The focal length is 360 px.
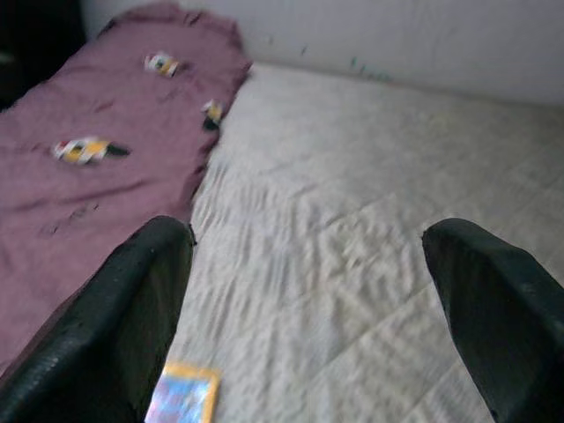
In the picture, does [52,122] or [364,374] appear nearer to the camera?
[364,374]

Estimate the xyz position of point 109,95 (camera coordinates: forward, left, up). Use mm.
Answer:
(893, 430, 279)

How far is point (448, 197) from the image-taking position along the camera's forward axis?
0.786 m

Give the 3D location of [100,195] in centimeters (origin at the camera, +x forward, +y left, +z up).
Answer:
(60.6, 30.8, 2.1)

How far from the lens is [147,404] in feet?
0.246

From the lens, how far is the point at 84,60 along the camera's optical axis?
100.0 centimetres

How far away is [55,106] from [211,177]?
1.430 feet

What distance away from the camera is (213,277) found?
1.752 feet

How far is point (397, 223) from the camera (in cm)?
69.2

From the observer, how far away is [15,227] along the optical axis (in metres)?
0.527

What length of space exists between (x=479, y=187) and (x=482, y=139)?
293 millimetres

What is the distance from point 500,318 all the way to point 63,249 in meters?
0.564

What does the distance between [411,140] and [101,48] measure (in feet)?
3.020

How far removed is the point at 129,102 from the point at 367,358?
2.558 ft

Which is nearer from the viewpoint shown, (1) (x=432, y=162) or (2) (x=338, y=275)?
(2) (x=338, y=275)

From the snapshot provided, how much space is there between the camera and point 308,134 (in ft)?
3.038

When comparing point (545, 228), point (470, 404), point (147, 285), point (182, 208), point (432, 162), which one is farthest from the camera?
point (432, 162)

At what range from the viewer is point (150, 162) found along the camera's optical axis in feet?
2.294

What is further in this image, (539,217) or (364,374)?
(539,217)

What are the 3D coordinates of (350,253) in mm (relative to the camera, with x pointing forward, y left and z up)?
(612, -115, -77)

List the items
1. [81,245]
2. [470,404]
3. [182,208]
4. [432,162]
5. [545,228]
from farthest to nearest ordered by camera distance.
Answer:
[432,162]
[545,228]
[182,208]
[81,245]
[470,404]

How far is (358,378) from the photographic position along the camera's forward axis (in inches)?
17.40

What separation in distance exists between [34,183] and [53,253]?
178 millimetres
